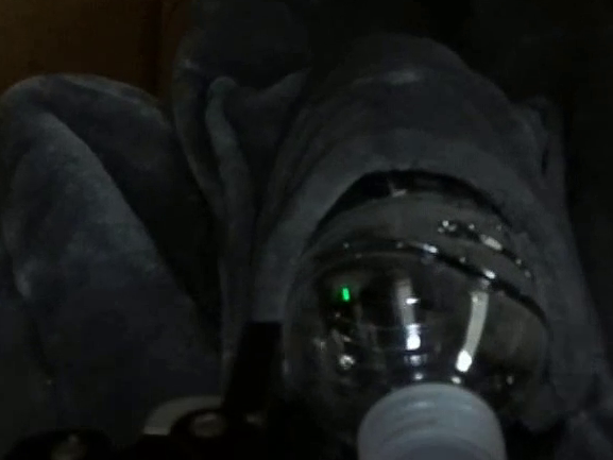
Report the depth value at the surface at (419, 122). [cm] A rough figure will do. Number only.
20
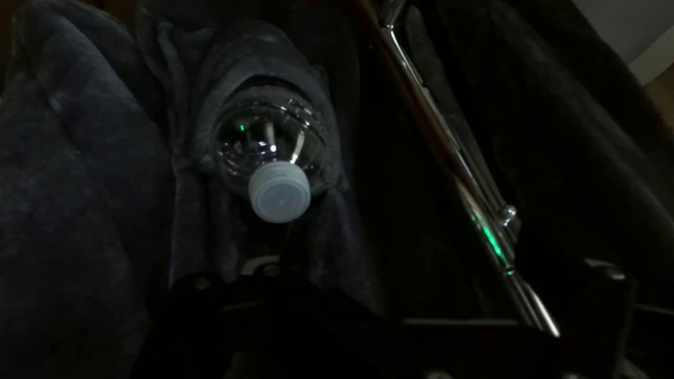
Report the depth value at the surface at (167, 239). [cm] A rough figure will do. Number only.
18
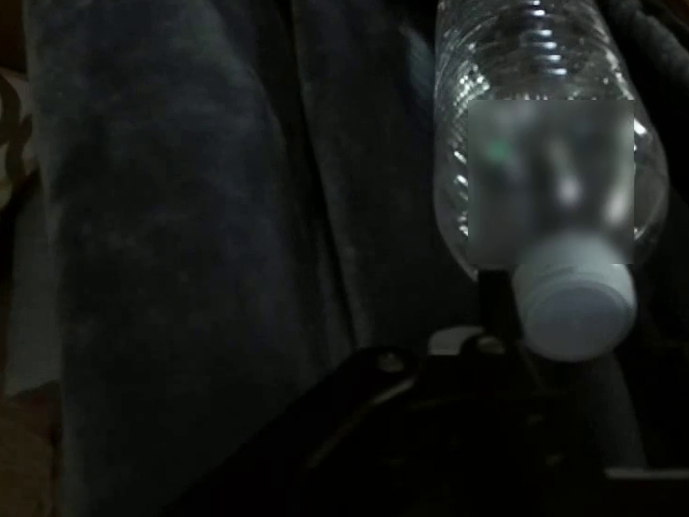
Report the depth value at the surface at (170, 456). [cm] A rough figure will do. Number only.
16
